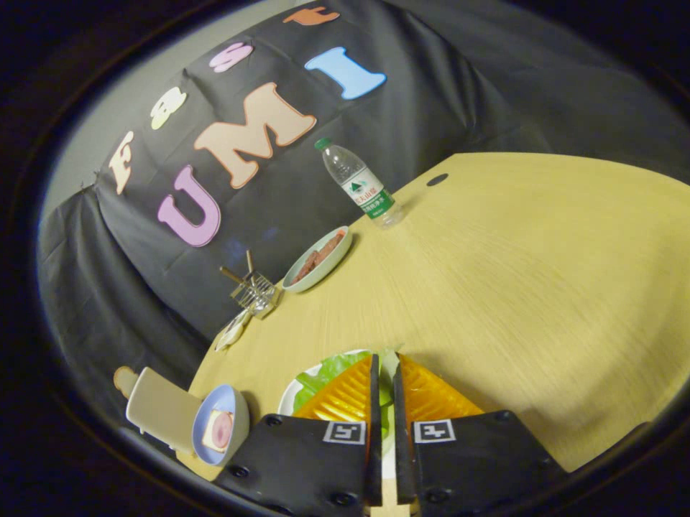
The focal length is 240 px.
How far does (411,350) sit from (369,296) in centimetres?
12.8

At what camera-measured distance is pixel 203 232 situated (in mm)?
826

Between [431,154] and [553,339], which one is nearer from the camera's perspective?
[553,339]

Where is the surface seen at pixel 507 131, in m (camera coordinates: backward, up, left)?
(-0.597, 0.562, -0.563)

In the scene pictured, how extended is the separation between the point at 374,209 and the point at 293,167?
45.5 cm

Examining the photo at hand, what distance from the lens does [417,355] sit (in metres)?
0.164

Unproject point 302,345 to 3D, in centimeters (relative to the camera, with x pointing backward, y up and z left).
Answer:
(-31.7, -14.2, 6.5)

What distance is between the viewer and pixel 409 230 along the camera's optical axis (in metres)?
0.377

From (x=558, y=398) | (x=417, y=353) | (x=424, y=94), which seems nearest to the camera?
(x=558, y=398)

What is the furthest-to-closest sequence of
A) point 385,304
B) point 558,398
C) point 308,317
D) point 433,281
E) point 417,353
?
1. point 308,317
2. point 385,304
3. point 433,281
4. point 417,353
5. point 558,398

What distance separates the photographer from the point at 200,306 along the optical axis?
930 mm

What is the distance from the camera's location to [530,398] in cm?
7.5

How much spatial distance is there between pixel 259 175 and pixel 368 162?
0.376 m

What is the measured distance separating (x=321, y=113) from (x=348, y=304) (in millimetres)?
716

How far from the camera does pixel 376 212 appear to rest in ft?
1.426

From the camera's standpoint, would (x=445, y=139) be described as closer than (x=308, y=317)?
No

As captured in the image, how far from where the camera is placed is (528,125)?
519mm

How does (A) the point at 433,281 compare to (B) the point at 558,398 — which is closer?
(B) the point at 558,398

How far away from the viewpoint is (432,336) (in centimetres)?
17.1

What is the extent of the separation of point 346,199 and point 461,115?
54.1 centimetres

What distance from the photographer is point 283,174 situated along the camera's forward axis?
29.36 inches

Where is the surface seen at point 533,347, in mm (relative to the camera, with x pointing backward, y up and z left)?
(-99, -63, -111)

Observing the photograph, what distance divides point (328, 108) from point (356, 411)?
0.862 metres
